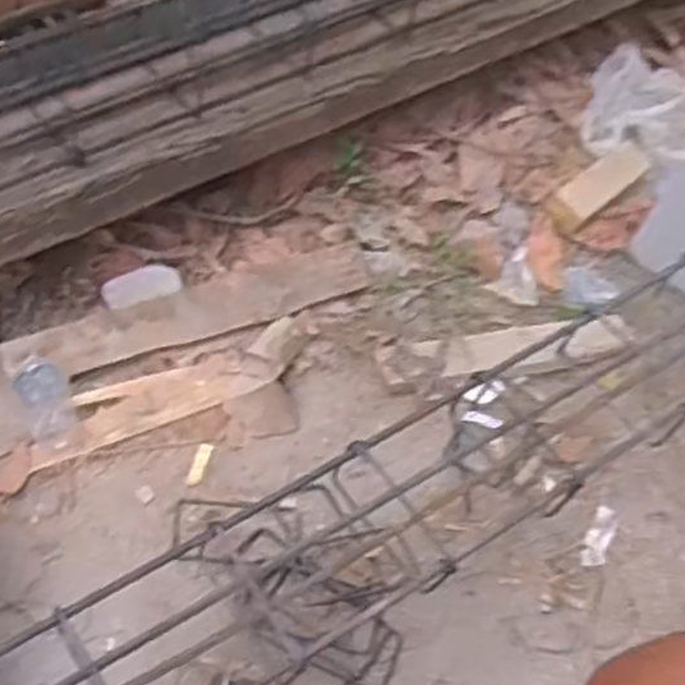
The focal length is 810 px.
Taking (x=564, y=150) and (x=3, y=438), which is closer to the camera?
(x=3, y=438)

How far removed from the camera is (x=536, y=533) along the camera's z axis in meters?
0.924

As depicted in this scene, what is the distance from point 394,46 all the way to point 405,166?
167 mm

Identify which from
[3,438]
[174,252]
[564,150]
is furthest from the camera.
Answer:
[564,150]

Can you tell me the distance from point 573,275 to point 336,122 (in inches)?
15.55

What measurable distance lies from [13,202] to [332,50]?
0.409 meters

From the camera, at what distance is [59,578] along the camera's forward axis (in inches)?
30.78

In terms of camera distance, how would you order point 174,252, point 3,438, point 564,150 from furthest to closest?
point 564,150, point 174,252, point 3,438

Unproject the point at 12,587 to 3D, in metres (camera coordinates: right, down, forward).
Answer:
(-0.343, 0.253, 0.775)

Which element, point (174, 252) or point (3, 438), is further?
point (174, 252)

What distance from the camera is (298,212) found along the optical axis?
1.132 metres

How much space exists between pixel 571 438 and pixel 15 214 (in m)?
0.692

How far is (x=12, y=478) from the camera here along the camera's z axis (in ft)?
2.781

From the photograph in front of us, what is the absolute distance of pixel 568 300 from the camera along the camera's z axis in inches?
46.99

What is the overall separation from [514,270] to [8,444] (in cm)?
69.0

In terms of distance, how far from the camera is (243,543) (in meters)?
0.858

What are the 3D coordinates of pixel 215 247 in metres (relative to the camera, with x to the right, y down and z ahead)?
(-0.171, -0.118, 1.079)

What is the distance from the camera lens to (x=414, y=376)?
1015 millimetres

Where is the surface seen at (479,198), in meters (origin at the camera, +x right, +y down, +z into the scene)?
(0.171, -0.183, 1.218)

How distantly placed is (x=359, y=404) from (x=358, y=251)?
0.671 feet

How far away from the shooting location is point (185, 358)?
3.217 ft

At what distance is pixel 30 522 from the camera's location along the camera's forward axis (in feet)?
2.696
